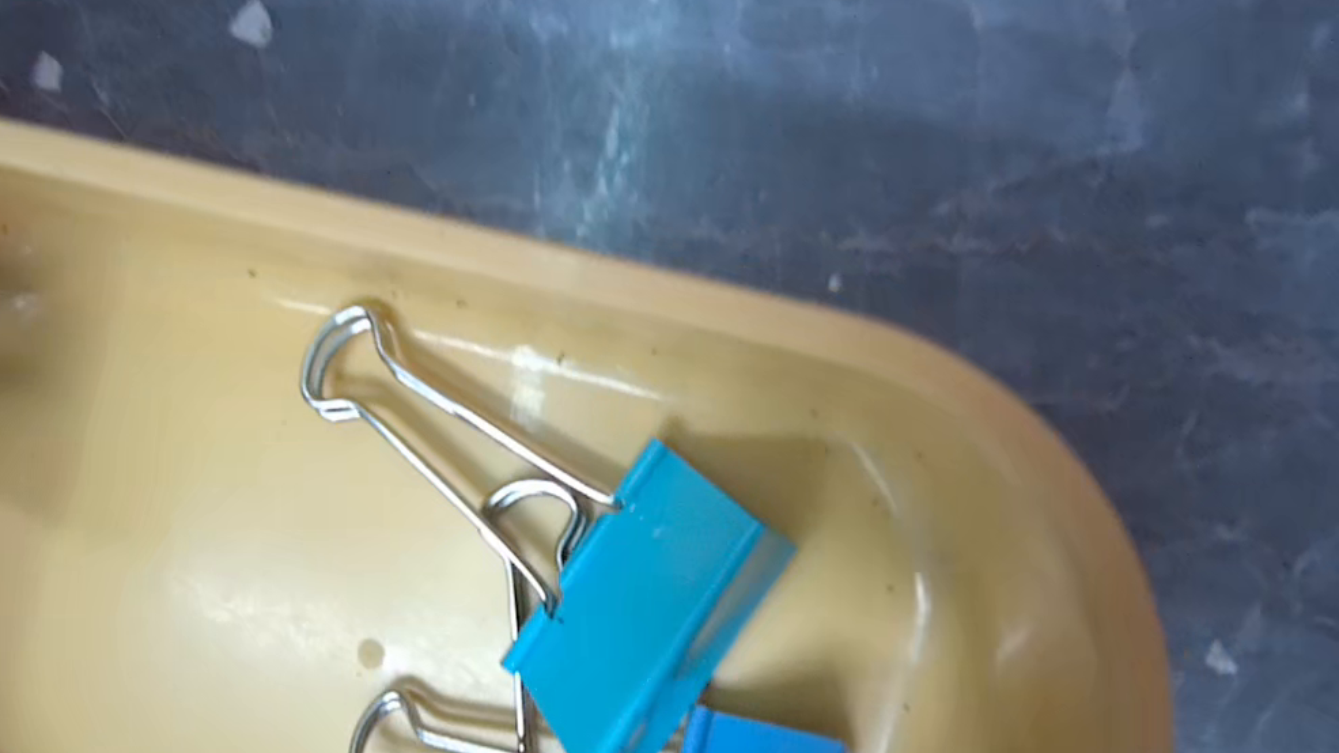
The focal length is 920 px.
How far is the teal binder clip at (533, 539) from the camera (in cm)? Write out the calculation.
Physical size ≈ 10.2 cm
Edges: (304, 360), (709, 677)
Size in pixels = √((709 − 304)² + (677 − 360)²) = 514 px
Distance from the camera = focal length × physical size / size in pixels = 920 × 10.2 / 514 = 18.3 cm
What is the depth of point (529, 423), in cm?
18.6
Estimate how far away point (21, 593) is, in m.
0.212
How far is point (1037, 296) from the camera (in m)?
0.166
